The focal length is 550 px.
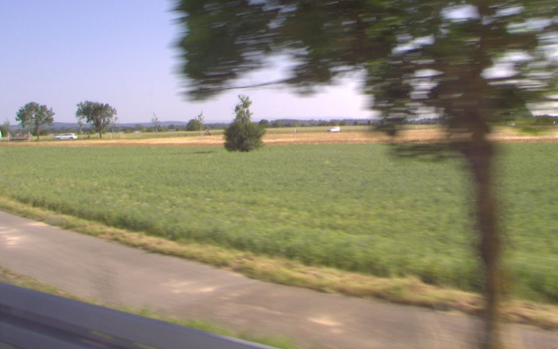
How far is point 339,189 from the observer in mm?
24223

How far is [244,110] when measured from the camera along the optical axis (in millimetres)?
63358

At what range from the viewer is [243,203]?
21.5 metres

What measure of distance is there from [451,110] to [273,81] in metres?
1.83

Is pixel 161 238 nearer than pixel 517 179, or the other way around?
pixel 161 238

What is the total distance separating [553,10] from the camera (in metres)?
2.71

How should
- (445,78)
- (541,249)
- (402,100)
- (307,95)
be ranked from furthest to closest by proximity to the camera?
(541,249), (402,100), (307,95), (445,78)

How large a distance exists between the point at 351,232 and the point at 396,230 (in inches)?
51.1

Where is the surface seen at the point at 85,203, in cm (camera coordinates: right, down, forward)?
(-748, 107, 2245)

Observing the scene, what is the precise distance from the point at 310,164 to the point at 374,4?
32.9 meters

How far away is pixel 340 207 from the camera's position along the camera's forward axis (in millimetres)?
19394

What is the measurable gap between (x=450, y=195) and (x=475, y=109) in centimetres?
1645

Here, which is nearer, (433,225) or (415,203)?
(433,225)

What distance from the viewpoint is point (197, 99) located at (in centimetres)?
419

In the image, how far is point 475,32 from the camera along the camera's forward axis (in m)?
4.08

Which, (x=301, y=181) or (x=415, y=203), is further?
(x=301, y=181)

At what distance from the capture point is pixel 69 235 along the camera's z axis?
59.7 ft

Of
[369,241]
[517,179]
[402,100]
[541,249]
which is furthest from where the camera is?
[517,179]

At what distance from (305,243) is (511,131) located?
9.21 meters

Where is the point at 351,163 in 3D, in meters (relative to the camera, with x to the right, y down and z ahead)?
(5.20, -0.77, 39.21)

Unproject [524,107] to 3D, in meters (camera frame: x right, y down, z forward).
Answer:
(2.18, -0.56, 4.70)

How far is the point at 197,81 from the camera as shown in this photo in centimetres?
411

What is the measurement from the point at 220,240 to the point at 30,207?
11.4 meters
